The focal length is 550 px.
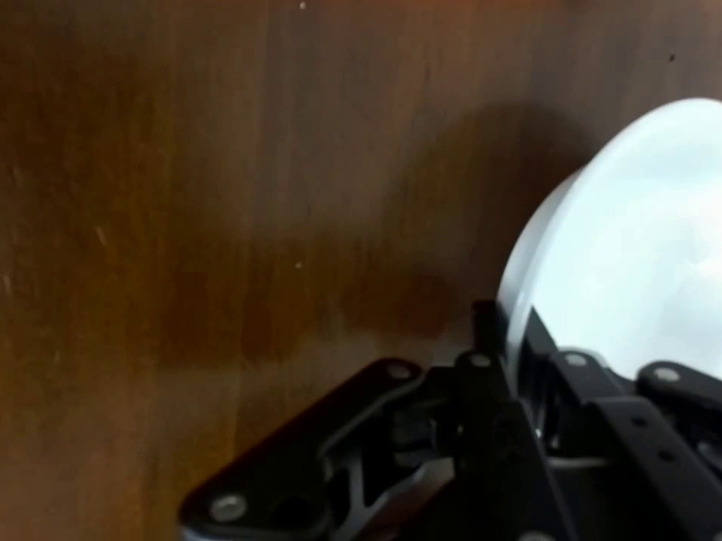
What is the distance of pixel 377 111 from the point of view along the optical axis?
0.492ft

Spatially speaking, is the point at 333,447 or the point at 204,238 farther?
the point at 204,238

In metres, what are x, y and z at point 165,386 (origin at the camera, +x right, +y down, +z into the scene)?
(-0.048, 0.029, 0.142)

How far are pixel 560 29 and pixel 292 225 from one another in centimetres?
10.7

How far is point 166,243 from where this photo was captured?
0.132m

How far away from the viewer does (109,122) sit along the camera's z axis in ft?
0.395

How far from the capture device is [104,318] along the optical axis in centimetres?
13.1

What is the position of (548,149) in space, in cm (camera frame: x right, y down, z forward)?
(6.4, -4.1, 18.5)

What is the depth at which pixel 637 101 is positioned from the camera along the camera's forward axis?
19.8cm

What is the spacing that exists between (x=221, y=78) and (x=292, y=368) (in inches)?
3.08

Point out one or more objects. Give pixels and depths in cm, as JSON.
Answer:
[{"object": "bowl", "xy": [669, 240], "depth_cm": 19.1}]

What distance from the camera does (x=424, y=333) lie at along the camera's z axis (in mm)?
178

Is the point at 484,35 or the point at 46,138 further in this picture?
the point at 484,35

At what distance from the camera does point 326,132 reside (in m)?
0.144

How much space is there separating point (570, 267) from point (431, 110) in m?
0.073

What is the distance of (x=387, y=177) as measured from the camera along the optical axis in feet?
0.514

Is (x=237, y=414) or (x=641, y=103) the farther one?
(x=641, y=103)

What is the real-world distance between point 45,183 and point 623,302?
0.183 meters
